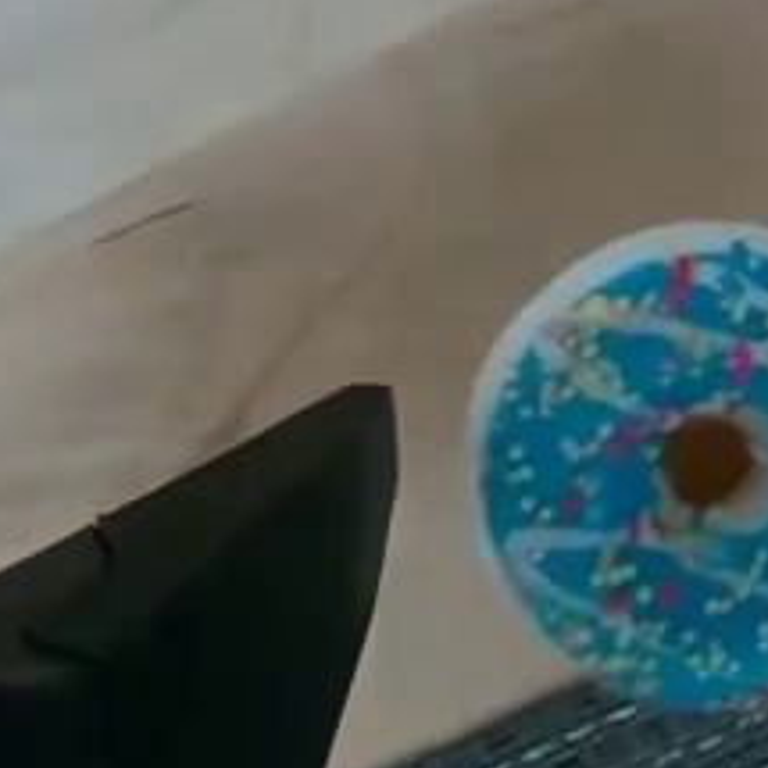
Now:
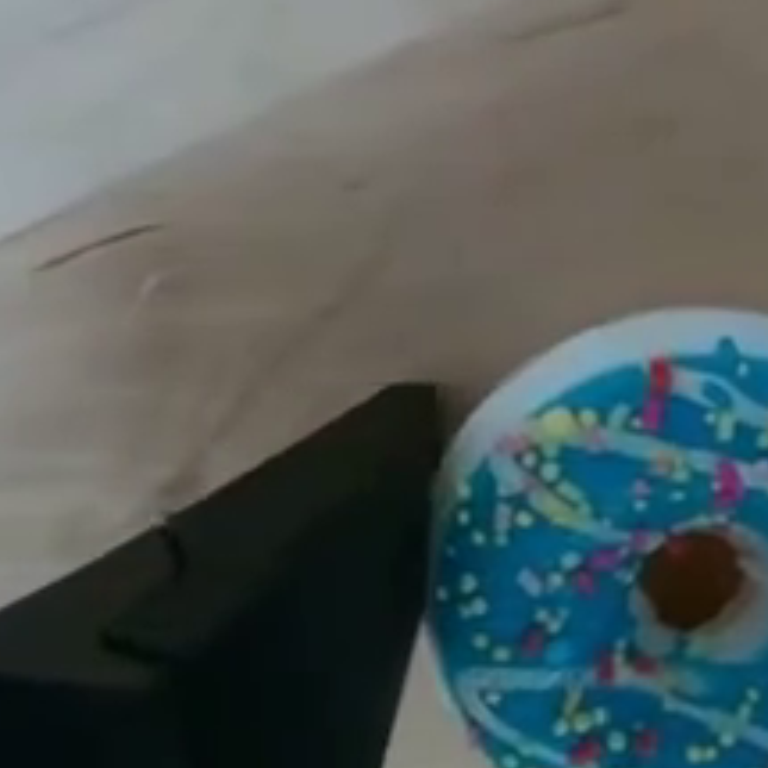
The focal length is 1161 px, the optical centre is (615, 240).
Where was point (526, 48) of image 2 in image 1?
[524, 37]
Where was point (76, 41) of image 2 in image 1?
[130, 40]
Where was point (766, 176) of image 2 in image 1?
[734, 144]
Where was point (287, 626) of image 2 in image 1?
on the gripper
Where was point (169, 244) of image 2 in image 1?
[213, 218]
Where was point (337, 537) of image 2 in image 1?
on the gripper
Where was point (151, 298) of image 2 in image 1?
[197, 266]
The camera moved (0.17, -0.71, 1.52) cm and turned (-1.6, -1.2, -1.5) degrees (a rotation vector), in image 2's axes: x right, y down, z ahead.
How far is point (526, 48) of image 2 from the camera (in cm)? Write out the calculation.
Same point in image 1: (524, 37)
Lens distortion: small
Without the rotation = (524, 37) rotated by (1.6, 1.2, 1.5) degrees = (554, 2)
Disparity in y = 2 - 48 = -46 px
Pixels from centre = 2 - 240 = -238 px
Depth = (focal length * move down - pixels from centre * move ahead) / disparity = (1161 * (-0.71) - (-238) * 1.52) / (-46) = (-824.31 - (-361.76)) / (-46) = -462.55 / (-46) = 10.1 cm
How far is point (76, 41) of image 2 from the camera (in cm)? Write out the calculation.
Same point in image 1: (130, 40)
Lens distortion: small
Without the rotation = (130, 40) rotated by (1.6, 1.2, 1.5) degrees = (162, -4)
Disparity in x = 162 - 76 = 86 px
Pixels from centre = 162 - 615 = -453 px
Depth = (focal length * move right - pixels from centre * move ahead) / disparity = (1161 * 0.17 - (-453) * 1.52) / 86 = (197.37 - (-688.56)) / 86 = 885.93 / 86 = 10.3 cm
